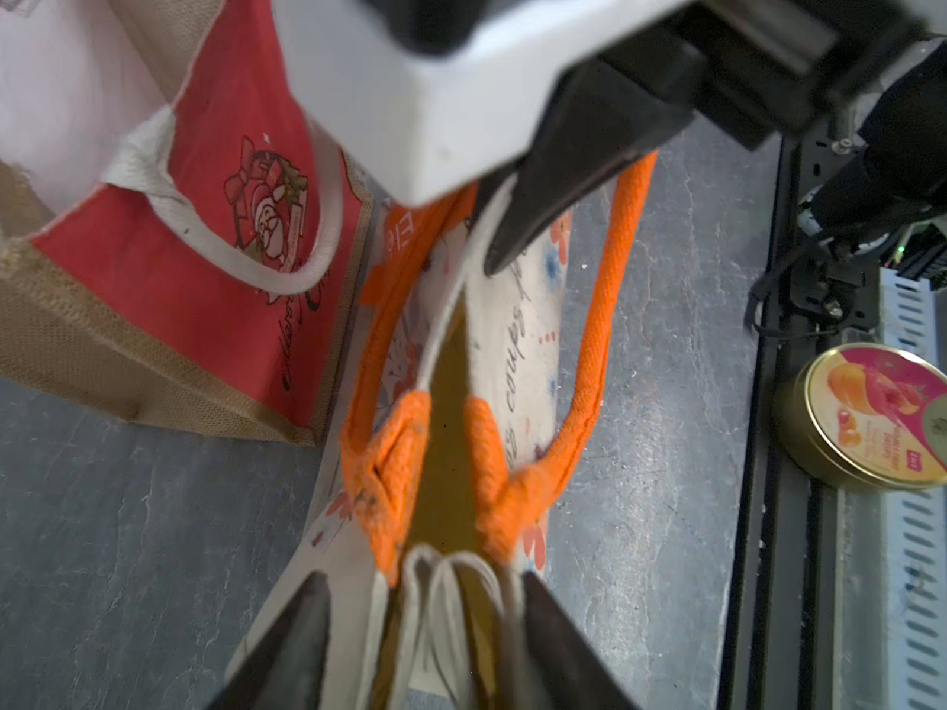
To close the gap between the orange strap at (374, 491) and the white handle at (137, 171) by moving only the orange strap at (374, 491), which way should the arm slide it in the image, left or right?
left
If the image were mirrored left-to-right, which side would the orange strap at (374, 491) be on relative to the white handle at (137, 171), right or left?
left
